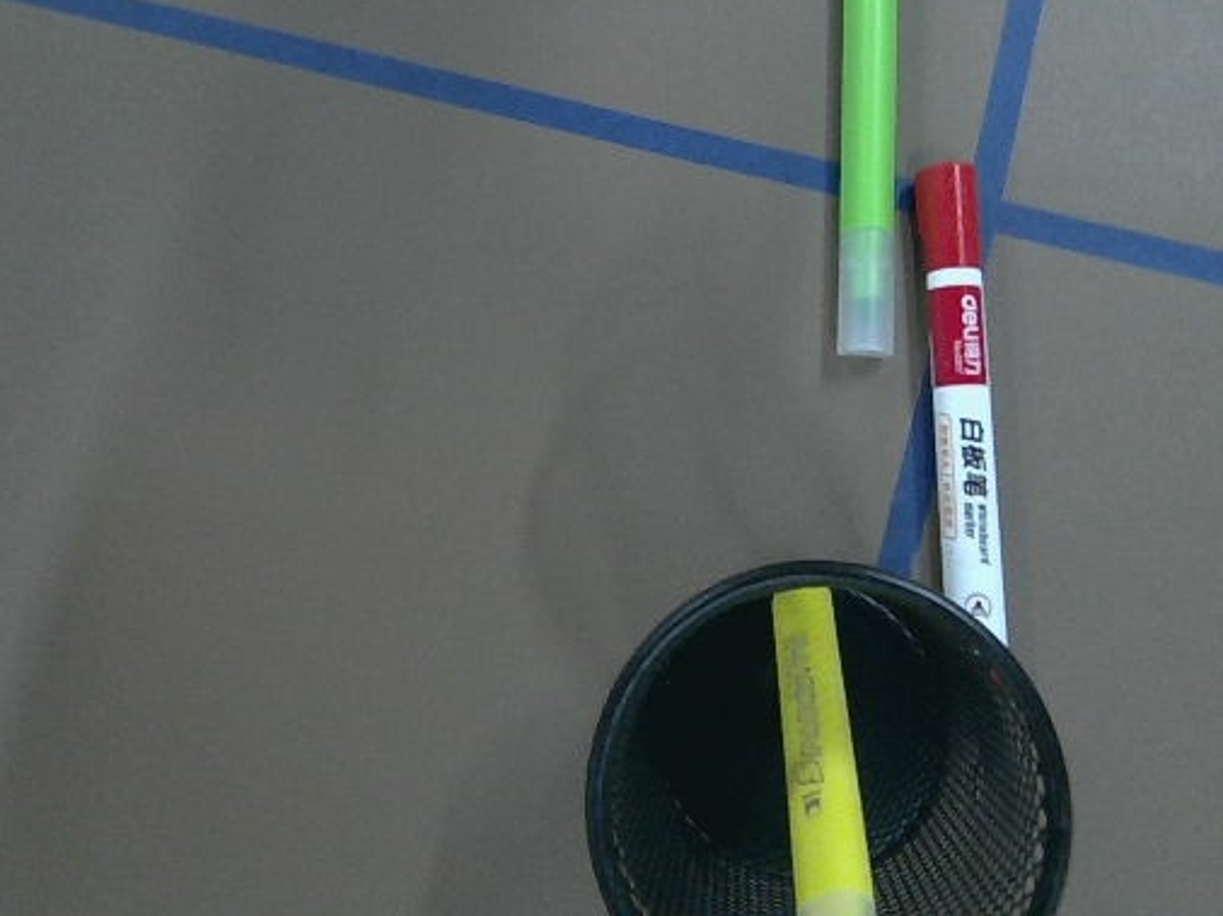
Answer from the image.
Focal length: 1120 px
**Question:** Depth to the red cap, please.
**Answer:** 31.5 centimetres.

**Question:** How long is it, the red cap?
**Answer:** 3.0 centimetres.

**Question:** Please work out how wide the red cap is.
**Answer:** 1.6 centimetres.

